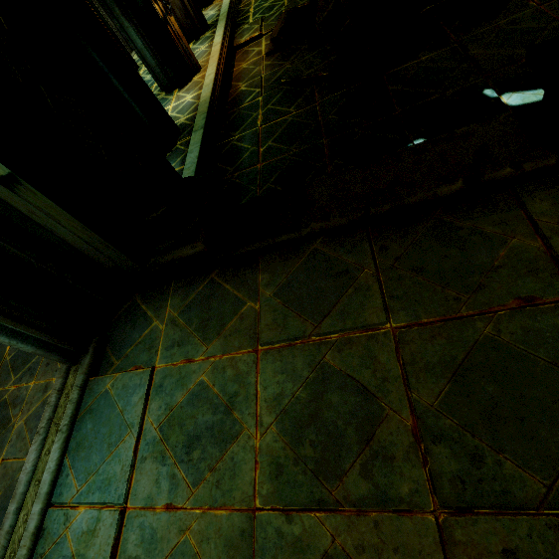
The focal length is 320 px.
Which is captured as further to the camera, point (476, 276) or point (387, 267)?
point (387, 267)

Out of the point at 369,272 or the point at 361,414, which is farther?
the point at 369,272

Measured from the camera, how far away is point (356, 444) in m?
2.09

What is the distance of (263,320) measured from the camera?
2810mm

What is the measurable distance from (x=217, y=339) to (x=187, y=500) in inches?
48.2

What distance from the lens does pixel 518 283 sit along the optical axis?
221 cm

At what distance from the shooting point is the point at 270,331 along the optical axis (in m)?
2.73

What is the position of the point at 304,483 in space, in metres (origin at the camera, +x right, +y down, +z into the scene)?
(0.16, 1.32, 2.09)

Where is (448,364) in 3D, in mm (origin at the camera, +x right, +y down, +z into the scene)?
(1111, 564, 2150)

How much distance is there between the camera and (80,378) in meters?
3.27

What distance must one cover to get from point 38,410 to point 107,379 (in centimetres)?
187

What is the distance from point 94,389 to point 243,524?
2008mm

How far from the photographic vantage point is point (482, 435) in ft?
6.23

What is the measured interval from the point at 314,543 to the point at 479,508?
0.93 meters

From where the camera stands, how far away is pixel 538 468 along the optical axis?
1.74m

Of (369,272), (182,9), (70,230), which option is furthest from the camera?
(182,9)

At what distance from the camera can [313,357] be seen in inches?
98.5

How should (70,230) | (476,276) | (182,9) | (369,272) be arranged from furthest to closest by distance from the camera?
(182,9)
(70,230)
(369,272)
(476,276)

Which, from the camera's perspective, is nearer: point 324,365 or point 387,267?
point 324,365

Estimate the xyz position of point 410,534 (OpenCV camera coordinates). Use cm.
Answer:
(70, 137, 175)

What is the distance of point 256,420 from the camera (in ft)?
7.96

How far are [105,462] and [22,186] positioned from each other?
93.0 inches

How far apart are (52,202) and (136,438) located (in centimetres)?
210
